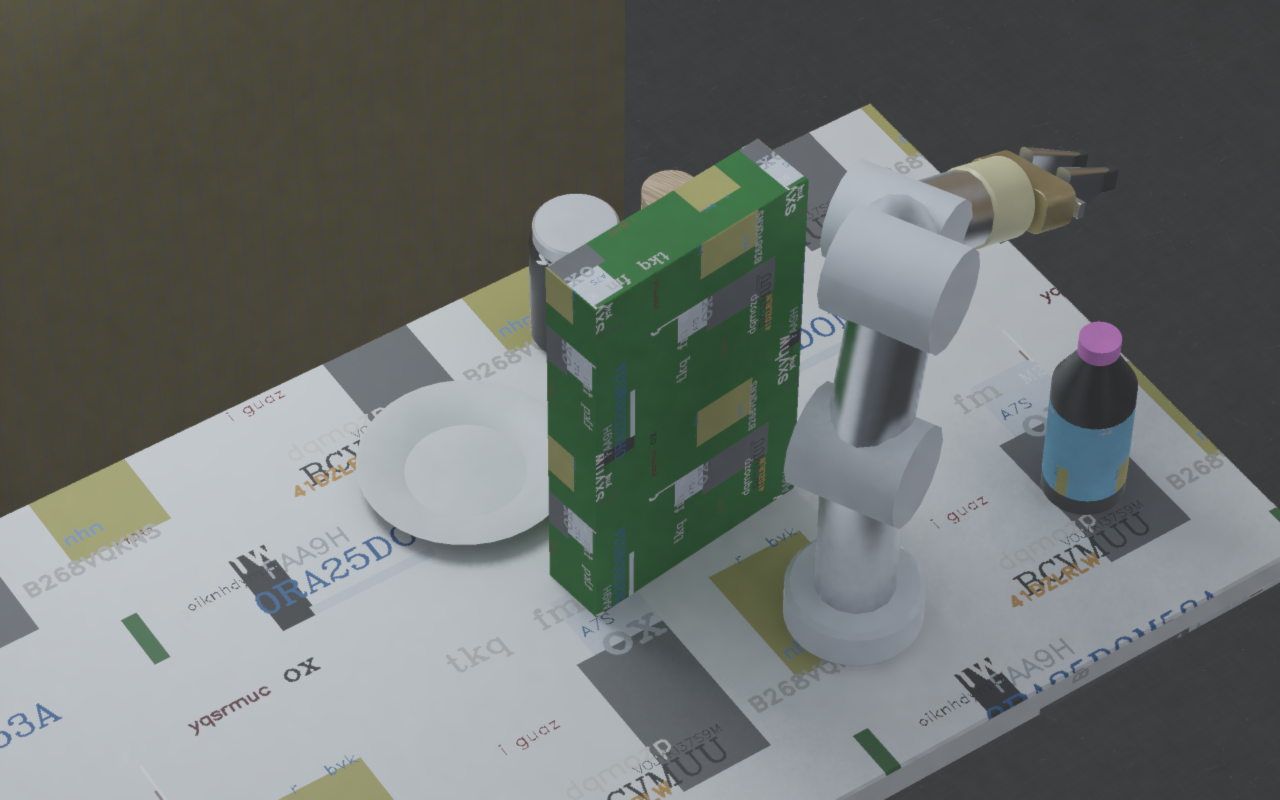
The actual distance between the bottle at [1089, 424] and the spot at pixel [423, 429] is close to 1.6 feet.
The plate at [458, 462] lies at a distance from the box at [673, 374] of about 0.9 feet.
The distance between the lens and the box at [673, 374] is 10.0 feet.
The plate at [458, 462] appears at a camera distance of 10.7 feet.
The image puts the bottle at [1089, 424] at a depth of 10.4 feet.
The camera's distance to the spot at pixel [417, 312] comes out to 13.0 feet.
